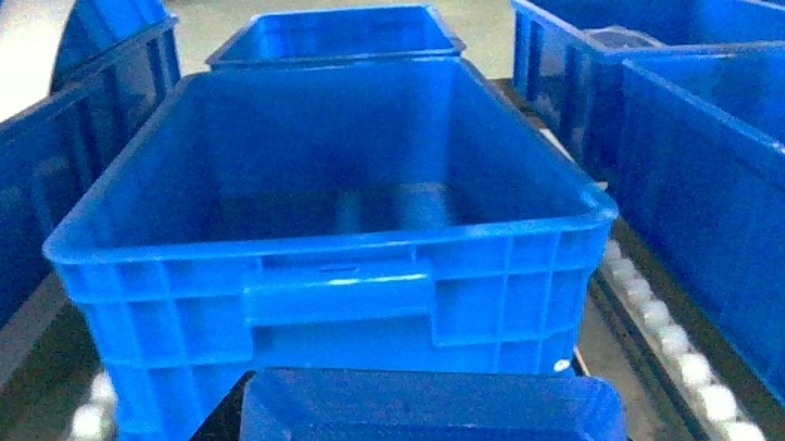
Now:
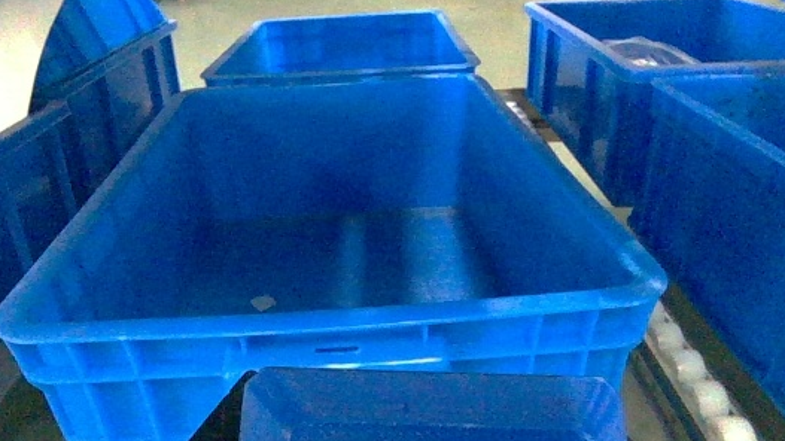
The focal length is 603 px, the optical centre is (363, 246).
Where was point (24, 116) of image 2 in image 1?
[45, 96]
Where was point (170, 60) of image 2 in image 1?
[172, 52]
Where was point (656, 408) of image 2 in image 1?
[621, 343]
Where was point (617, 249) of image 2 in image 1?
[579, 189]
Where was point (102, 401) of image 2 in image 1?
[136, 319]
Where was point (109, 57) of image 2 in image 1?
[117, 46]
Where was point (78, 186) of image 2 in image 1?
[92, 165]
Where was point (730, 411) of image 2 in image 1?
[688, 349]
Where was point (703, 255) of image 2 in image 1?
[668, 216]
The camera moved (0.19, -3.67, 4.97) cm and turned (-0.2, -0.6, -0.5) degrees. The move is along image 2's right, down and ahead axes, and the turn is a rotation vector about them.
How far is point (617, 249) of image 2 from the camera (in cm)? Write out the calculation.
Match in image 1: (579, 189)
Lens distortion: small
Corrected for the turn = (579, 189) rotated by (0.2, 0.6, 0.5) degrees = (587, 189)
Shift in y = 189 - 249 = -60 px
Pixels from centre = 189 - 246 = -57 px
Depth = (focal length * move down - pixels from centre * move ahead) / shift = (603 * (-3.67) - (-57) * 4.97) / (-60) = (-2213.01 - (-283.29)) / (-60) = -1929.72 / (-60) = 32.2 cm
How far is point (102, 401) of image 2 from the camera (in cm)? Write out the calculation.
Match in image 1: (136, 319)
Lens distortion: small
Corrected for the turn = (136, 319) rotated by (0.2, 0.6, 0.5) degrees = (143, 315)
Shift in y = 315 - 401 = -86 px
Pixels from centre = 315 - 246 = 69 px
Depth = (focal length * move down - pixels from centre * move ahead) / shift = (603 * (-3.67) - 69 * 4.97) / (-86) = (-2213.01 - 342.93) / (-86) = -2555.94 / (-86) = 29.7 cm
